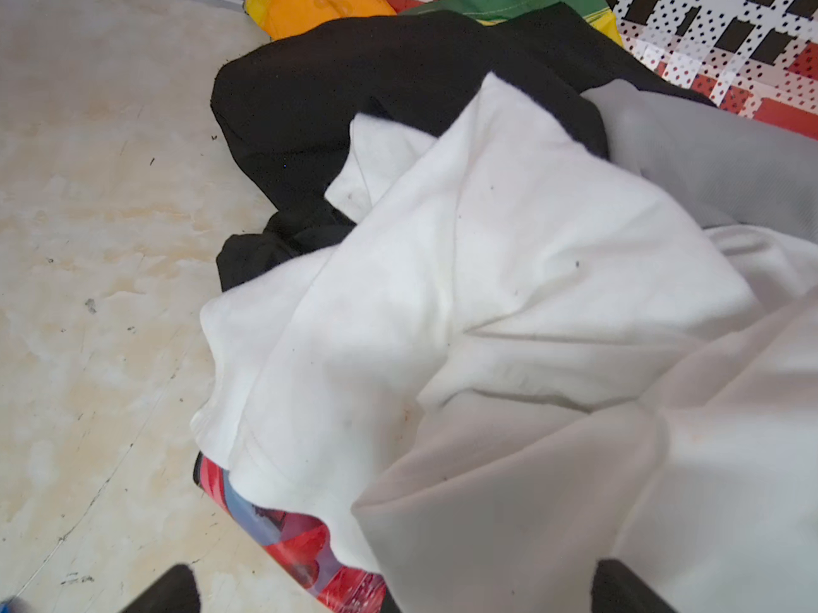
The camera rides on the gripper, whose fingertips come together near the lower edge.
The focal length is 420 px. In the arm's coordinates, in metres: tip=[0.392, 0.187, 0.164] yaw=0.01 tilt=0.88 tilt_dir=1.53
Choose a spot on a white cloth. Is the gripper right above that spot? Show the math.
White cloth: at (550, 377)
Spot straight below the gripper: (387, 578)
Offset right in the picture: about 0.054 m
Offset up in the picture: about 0.055 m
Picture right, in the arm's axes = (cos(yaw), sin(yaw)) = (cos(0.01), sin(0.01)) = (1.000, 0.010)
Picture up, in the arm's axes = (-sin(yaw), cos(yaw)) = (-0.010, 1.000)
Move = offset right * picture right + offset up * picture up = 0.054 * (1.000, 0.010) + 0.055 * (-0.010, 1.000) = (0.053, 0.056) m
Goal = tip + move = (0.392, 0.187) + (0.053, 0.056) = (0.445, 0.243) m
Length of the move = sqrt(0.053^2 + 0.056^2) = 0.077 m
Lined up (within 0.02 m)? 0.077 >= 0.02, so no
